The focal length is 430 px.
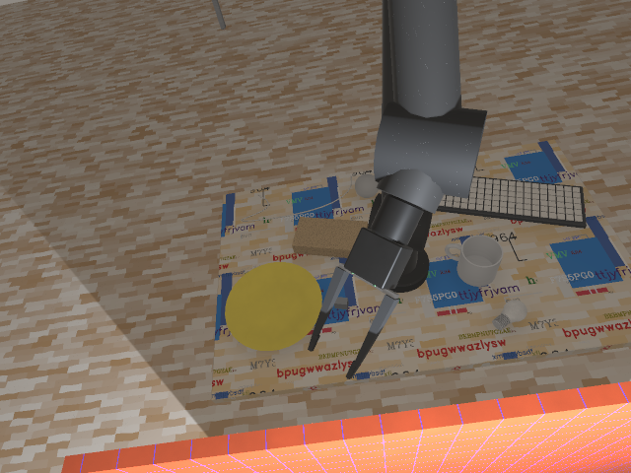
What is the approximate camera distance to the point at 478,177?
1167mm

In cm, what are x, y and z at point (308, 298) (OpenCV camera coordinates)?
(-1.8, 14.8, 102.5)

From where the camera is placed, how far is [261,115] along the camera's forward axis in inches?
111.28

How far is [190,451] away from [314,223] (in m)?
0.725

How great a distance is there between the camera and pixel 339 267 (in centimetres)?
57.4

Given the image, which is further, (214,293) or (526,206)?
(214,293)

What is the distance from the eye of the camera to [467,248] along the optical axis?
1.008 m

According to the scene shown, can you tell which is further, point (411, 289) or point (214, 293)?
point (214, 293)

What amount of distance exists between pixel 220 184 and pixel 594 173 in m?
1.982

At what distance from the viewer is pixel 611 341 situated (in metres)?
0.875

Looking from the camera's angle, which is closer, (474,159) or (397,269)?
(474,159)

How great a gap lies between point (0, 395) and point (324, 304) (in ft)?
6.611

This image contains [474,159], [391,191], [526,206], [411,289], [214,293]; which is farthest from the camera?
[214,293]

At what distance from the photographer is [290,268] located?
3.535ft

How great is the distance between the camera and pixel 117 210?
8.155 feet

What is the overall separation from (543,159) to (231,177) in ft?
5.718

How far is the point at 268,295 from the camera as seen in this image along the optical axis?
3.453 ft

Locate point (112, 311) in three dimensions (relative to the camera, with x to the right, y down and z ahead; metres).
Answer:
(-0.979, 0.365, 2.069)

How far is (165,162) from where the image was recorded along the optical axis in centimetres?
268.5

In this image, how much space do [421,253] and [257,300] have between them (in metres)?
0.412

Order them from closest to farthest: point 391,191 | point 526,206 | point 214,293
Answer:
point 391,191
point 526,206
point 214,293

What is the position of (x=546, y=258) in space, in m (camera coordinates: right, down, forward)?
(0.544, 0.052, 1.008)

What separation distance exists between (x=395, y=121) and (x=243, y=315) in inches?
26.53
